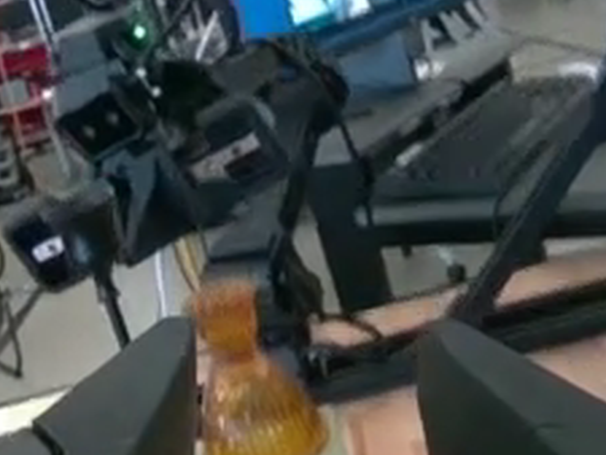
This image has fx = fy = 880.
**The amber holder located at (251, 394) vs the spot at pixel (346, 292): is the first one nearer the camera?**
yes

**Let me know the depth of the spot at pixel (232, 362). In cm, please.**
approximately 45.2 cm

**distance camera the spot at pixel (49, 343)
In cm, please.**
approximately 343.1 cm

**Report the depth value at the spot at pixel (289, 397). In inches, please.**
approximately 18.1 in

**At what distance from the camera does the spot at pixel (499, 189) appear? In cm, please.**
approximately 90.0 cm

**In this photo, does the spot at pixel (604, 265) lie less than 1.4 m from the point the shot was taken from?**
yes

